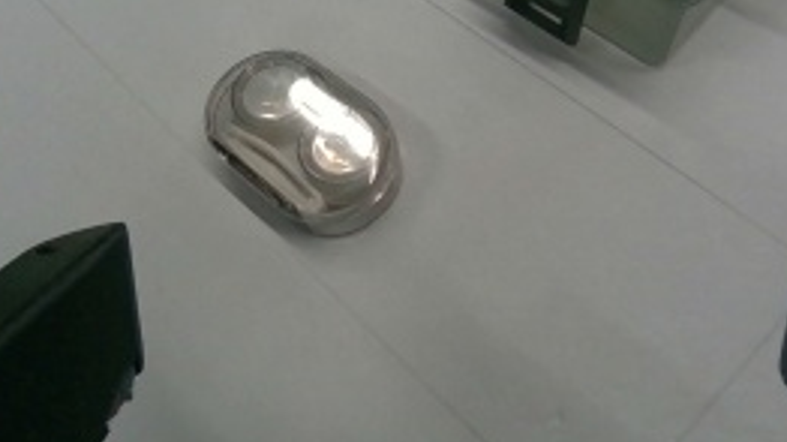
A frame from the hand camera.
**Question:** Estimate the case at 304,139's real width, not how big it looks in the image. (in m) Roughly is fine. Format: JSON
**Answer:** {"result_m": 0.04}

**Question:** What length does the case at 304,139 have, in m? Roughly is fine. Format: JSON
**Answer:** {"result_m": 0.06}

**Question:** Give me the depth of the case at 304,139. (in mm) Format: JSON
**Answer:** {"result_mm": 189}

